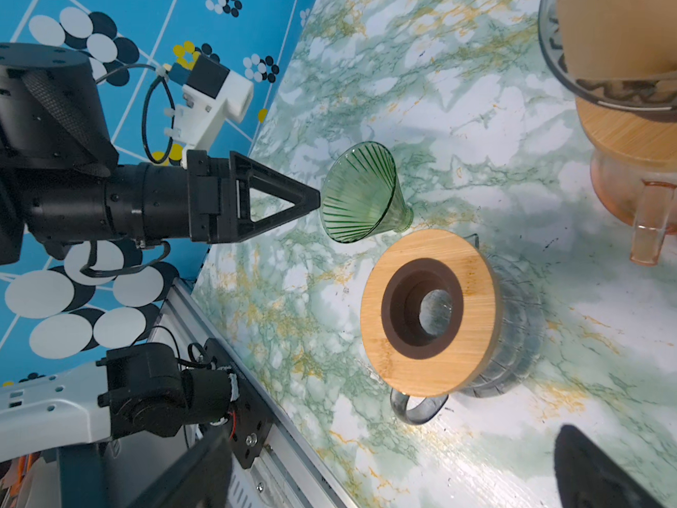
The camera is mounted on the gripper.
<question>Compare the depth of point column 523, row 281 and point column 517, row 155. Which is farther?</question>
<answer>Point column 517, row 155.</answer>
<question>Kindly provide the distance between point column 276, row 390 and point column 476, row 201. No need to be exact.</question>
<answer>33 cm.</answer>
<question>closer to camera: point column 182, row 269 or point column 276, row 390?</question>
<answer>Point column 276, row 390.</answer>
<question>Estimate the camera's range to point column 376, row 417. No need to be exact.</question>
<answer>35 cm.</answer>
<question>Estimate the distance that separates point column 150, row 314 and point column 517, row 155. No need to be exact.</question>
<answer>72 cm.</answer>
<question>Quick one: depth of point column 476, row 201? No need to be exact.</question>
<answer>32 cm.</answer>
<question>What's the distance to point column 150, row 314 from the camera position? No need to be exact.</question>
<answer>75 cm.</answer>
